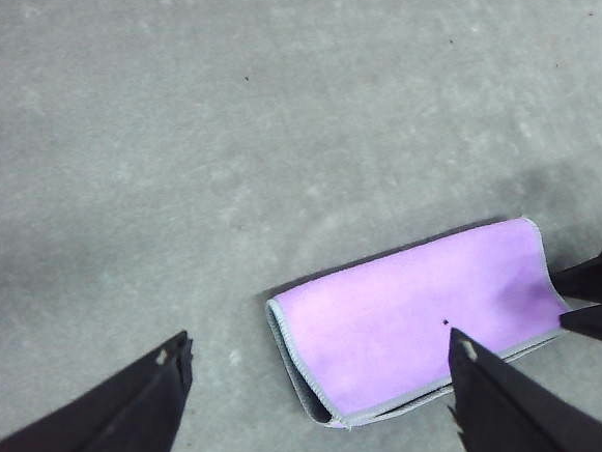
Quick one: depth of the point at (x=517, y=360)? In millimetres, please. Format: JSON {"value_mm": 401}
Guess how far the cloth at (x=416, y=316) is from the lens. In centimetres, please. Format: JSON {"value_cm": 36.3}
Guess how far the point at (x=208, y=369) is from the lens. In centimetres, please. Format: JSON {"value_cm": 32.8}
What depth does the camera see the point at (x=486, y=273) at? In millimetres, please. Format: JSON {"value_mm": 398}
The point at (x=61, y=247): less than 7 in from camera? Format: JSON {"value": false}
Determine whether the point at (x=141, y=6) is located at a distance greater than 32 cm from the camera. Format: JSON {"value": true}
